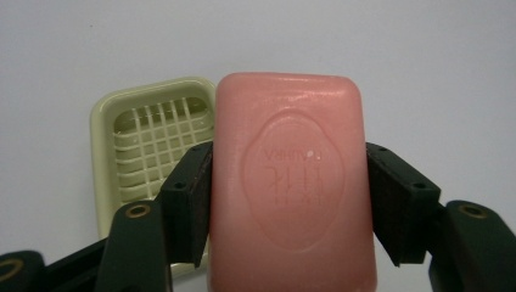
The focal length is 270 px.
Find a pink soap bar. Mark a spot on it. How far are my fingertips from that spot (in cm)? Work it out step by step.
Where the fingertips would meet: pixel (280, 163), depth ≈ 11.4 cm
Pink soap bar: pixel (291, 225), depth ≈ 7.7 cm
Forward = object depth - fingertip depth = 7.7 - 11.4 = -3.7 cm
Right of the fingertips ≈ 0.0 cm
Down from the fingertips ≈ 1.6 cm
Distance = sqrt(forward^2 + right^2 + down^2) = sqrt((-3.7)^2 + 0.0^2 + 1.6^2) = 4.0 cm
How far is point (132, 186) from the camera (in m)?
0.166
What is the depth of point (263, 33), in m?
0.255
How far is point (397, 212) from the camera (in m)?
0.073
